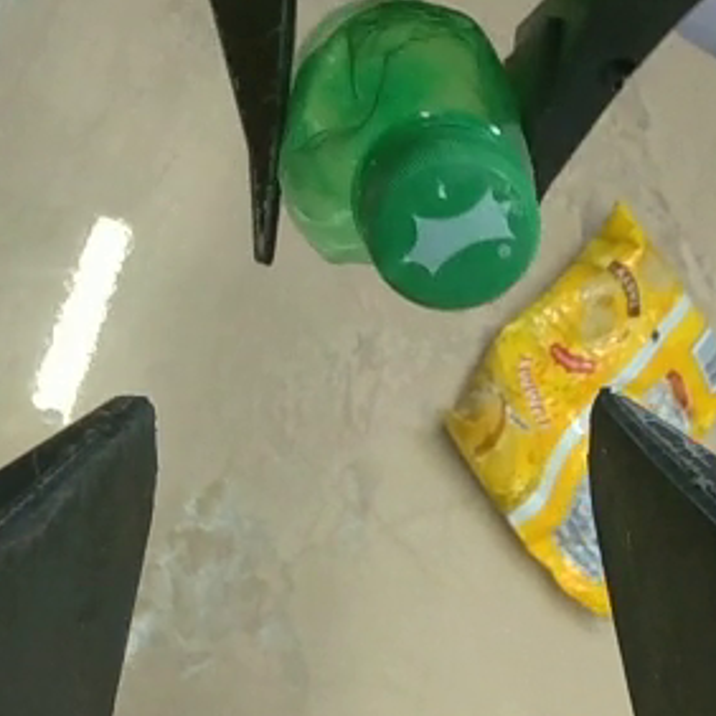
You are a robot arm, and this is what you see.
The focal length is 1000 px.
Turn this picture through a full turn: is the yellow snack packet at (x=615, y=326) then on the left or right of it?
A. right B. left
A
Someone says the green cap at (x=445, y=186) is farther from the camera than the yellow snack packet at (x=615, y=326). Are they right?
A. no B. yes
A
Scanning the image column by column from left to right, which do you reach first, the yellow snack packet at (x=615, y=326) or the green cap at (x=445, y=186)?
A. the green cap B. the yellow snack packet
A
